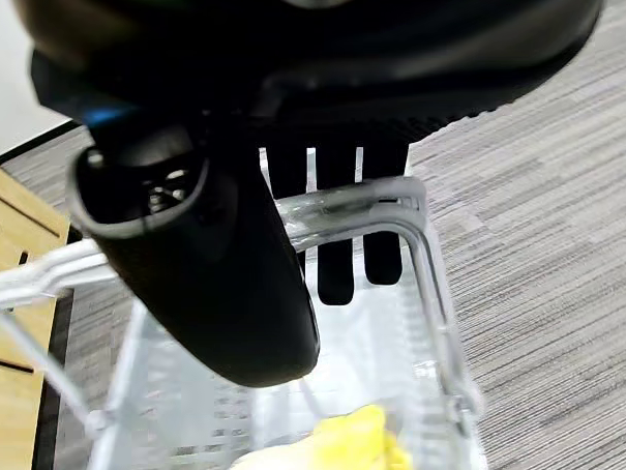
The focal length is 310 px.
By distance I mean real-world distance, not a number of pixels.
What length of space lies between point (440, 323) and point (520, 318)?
557 mm

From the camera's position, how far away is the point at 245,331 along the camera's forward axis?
81 millimetres

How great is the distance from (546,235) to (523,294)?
157 millimetres

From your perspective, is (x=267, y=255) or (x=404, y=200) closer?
(x=267, y=255)

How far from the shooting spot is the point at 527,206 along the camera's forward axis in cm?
73.0

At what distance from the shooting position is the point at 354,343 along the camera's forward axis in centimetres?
44.5

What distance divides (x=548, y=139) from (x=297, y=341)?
3.312 feet

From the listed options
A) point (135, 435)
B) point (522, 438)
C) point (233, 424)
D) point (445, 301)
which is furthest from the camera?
point (522, 438)

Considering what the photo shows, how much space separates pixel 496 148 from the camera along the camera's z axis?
0.87 m

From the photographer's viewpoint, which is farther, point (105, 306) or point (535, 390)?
point (105, 306)

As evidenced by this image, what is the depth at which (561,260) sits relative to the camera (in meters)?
0.63

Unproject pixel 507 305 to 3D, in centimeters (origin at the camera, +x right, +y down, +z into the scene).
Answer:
(38.1, 13.9, 61.0)

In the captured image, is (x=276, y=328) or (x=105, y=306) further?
(x=105, y=306)

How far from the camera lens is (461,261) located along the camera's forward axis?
27.32 inches

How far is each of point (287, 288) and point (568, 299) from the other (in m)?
0.71

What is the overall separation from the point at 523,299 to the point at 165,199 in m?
0.71

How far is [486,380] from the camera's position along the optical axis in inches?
21.52

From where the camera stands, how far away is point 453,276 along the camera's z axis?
678 millimetres

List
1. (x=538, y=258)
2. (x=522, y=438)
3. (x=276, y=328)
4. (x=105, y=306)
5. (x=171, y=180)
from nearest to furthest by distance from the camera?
(x=171, y=180)
(x=276, y=328)
(x=522, y=438)
(x=538, y=258)
(x=105, y=306)

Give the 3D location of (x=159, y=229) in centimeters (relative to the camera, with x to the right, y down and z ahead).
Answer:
(-2.9, -0.1, 5.8)

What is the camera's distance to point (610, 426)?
0.46 metres

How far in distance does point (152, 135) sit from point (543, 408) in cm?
67.0

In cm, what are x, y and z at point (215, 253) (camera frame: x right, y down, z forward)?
(-2.0, 0.4, 6.5)
